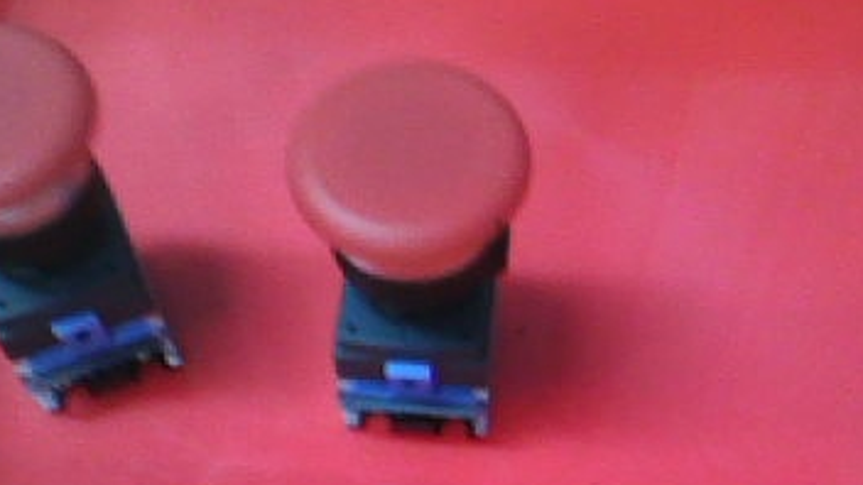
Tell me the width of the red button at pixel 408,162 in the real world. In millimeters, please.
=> About 36 millimeters
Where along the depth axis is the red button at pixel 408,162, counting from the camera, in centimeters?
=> About 18.8 centimeters
